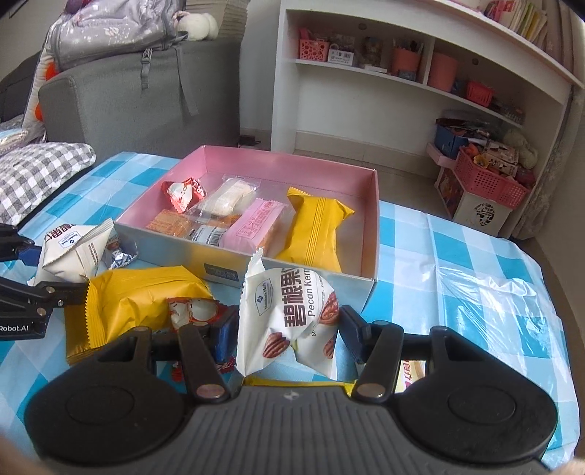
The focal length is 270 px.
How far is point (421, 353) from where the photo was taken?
82 mm

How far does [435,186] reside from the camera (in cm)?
111.0

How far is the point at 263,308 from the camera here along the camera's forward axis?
11.3 centimetres

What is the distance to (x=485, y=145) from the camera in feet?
2.354

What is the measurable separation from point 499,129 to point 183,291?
4.050 ft

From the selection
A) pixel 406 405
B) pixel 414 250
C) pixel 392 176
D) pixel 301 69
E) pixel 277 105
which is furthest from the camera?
pixel 392 176

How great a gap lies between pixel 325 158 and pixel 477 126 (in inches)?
27.52

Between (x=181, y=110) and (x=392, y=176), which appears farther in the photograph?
(x=392, y=176)

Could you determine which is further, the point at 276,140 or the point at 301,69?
the point at 301,69

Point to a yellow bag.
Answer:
(316, 230)

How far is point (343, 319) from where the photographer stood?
116 mm

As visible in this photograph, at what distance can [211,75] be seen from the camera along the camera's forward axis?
75.3 cm

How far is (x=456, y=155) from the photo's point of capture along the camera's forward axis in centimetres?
88.6

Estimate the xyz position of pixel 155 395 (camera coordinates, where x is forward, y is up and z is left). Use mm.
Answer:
(50, -33, 31)

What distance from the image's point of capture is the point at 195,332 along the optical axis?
0.086 meters

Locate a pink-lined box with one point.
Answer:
[369,227]

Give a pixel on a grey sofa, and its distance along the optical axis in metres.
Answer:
(139, 106), 0.508 metres

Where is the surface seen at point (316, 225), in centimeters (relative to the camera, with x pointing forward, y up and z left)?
(24.0, 2.1, -2.3)

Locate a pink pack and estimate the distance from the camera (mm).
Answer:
[256, 225], 256 mm

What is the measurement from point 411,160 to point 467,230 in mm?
948

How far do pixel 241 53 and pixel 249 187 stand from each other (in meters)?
0.978
